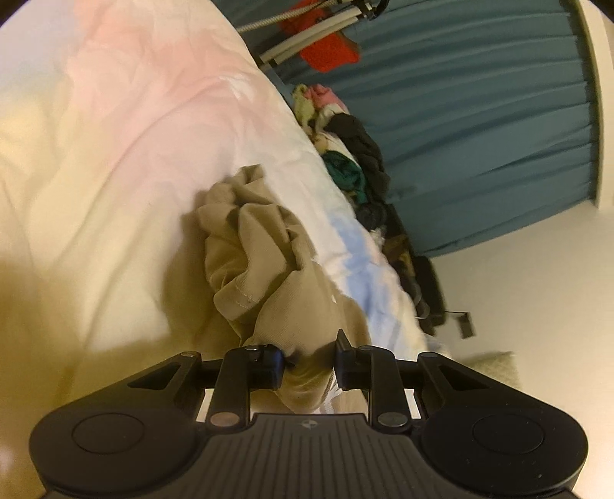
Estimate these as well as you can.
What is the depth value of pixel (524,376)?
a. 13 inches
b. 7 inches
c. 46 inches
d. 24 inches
c
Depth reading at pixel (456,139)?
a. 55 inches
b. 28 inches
a
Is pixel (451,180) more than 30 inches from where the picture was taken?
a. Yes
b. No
a
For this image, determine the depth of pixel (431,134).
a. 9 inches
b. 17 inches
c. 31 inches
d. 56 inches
d
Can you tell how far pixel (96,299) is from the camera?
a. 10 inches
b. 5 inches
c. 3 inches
b
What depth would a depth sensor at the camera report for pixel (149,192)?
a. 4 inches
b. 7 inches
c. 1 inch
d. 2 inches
b
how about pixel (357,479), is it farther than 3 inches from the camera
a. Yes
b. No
b
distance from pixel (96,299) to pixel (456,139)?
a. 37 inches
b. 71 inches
b
